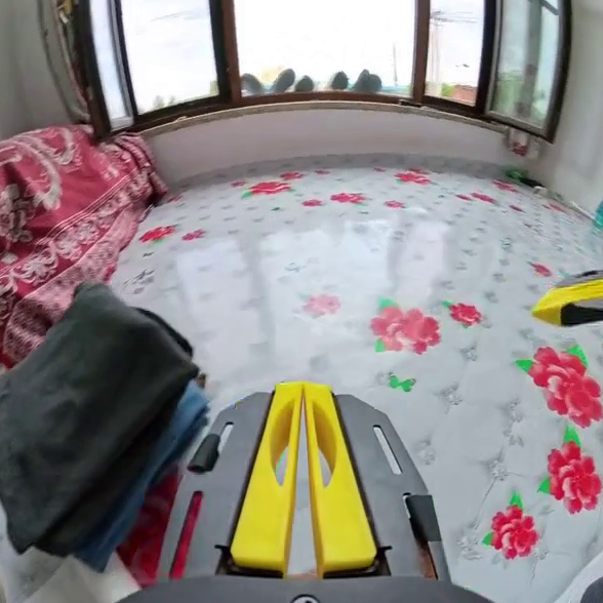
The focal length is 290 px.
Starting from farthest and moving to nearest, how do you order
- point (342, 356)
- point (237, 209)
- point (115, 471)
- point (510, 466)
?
point (237, 209)
point (342, 356)
point (510, 466)
point (115, 471)

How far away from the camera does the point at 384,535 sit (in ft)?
0.169

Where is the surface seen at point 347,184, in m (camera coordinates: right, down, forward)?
(0.180, -0.495, 1.172)

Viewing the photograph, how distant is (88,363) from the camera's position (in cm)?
25.1

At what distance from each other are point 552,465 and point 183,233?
109.1cm

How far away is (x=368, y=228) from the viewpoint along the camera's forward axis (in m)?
0.825

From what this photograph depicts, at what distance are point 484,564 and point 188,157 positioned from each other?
183.6 centimetres

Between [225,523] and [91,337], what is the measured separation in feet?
0.994

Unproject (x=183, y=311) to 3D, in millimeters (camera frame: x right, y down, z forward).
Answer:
(-248, 11, 583)

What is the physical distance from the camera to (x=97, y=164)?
0.844m

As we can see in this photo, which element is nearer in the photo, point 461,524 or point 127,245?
point 461,524

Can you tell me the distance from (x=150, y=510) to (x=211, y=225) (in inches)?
33.13

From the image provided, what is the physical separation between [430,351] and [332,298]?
212mm

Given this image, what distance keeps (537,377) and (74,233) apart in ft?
3.838

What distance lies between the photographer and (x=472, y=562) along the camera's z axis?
195mm

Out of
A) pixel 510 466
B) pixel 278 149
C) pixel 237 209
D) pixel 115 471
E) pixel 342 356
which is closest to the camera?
pixel 115 471

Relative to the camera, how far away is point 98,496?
19.6 centimetres

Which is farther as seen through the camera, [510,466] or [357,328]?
[357,328]

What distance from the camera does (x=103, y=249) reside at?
79.9 centimetres

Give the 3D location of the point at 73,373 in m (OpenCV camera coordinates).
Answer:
(-0.239, 0.057, 0.241)

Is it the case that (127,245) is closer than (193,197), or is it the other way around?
(127,245)

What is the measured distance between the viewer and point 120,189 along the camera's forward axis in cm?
97.0

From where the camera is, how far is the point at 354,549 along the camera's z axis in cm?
4.9
